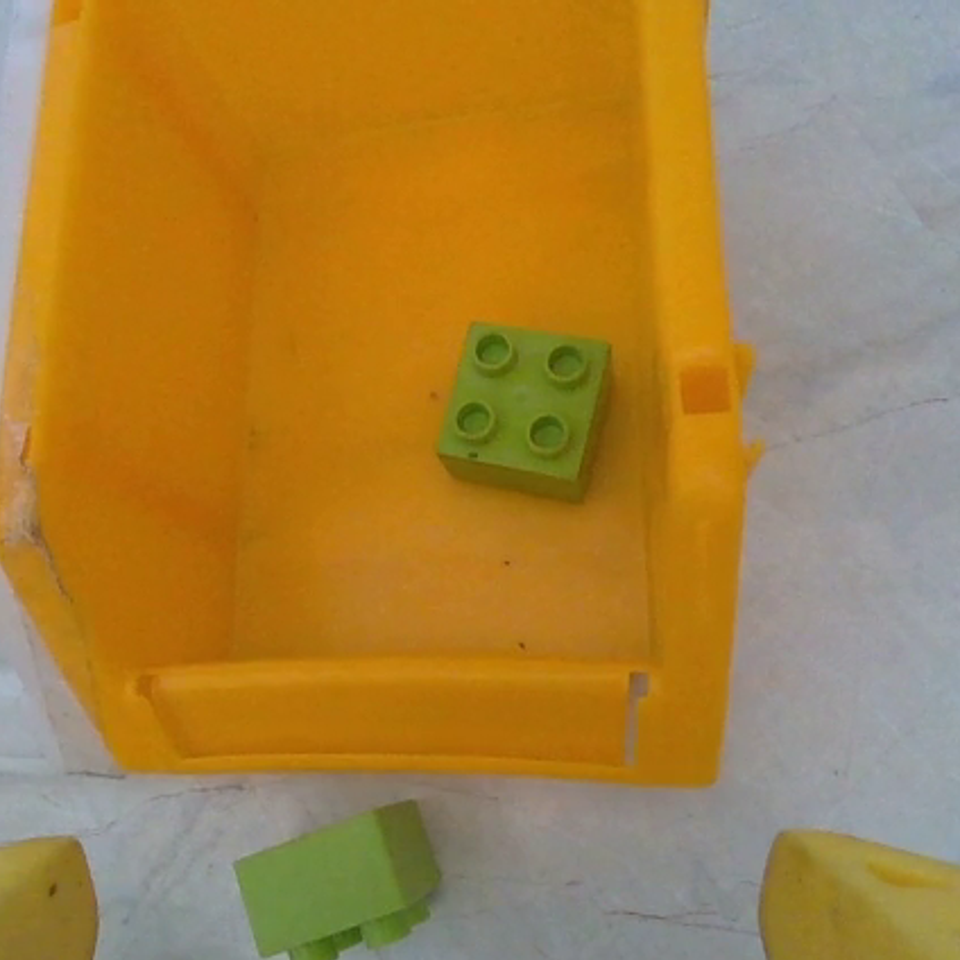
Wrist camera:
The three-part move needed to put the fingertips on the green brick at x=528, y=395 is 1in to the right, 1in up and 5in forward.
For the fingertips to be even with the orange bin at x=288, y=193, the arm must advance 7in.
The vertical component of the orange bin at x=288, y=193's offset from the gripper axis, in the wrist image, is 2in up.
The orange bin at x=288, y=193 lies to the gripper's left.
